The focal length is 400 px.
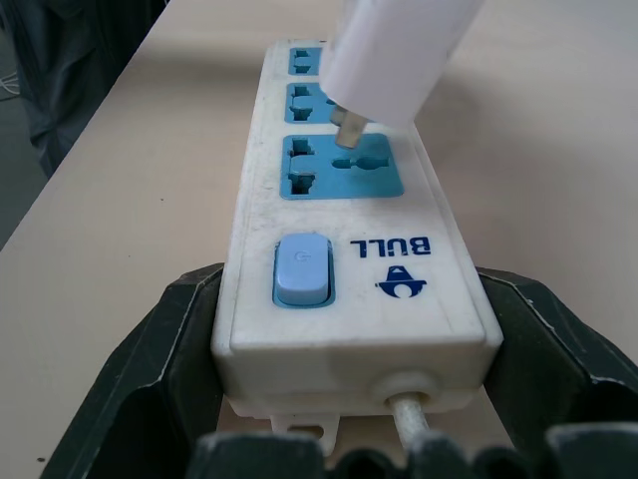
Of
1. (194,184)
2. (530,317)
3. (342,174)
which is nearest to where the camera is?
(530,317)

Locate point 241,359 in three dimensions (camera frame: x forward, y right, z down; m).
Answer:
(0.070, -0.013, 0.022)

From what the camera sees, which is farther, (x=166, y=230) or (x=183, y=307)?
(x=166, y=230)

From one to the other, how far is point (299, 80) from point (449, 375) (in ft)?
0.391

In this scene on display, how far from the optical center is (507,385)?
7.3 centimetres

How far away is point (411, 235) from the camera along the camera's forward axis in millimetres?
87

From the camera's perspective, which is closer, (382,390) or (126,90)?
(382,390)

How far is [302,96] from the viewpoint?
0.138 metres

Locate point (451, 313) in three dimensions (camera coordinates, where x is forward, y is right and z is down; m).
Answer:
(0.073, 0.026, 0.014)

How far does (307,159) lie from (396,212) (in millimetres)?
31

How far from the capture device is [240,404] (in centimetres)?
8.0

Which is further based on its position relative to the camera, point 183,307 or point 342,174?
point 342,174

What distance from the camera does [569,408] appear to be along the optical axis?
0.061 meters

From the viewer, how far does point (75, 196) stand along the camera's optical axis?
0.148 m

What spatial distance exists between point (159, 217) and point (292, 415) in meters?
0.091

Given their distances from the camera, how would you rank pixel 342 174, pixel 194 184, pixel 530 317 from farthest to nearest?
pixel 194 184, pixel 342 174, pixel 530 317

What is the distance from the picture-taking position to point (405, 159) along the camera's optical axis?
0.109 m

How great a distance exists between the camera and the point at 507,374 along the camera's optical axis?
73mm

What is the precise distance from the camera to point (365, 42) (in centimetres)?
7.0

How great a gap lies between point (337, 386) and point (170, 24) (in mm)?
295

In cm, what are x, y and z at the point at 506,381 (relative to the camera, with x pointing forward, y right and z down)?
(7.3, 3.6, 2.7)

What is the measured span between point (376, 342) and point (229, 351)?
0.026 meters

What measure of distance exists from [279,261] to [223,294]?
1.3 cm
